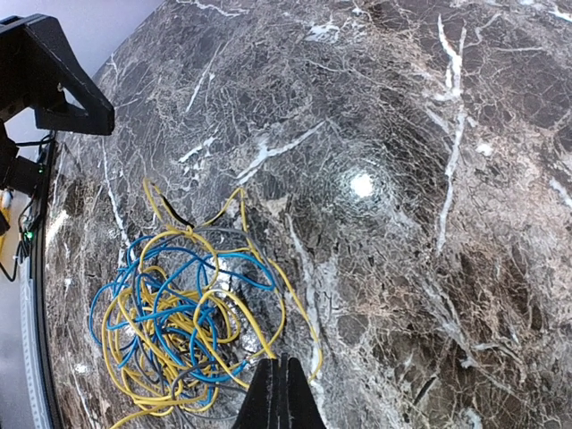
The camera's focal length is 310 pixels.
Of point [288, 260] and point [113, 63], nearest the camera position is point [288, 260].
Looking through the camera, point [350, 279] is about 15 cm away.
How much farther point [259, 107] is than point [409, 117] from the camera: 6 cm.
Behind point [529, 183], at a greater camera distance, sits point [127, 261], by 13 cm.
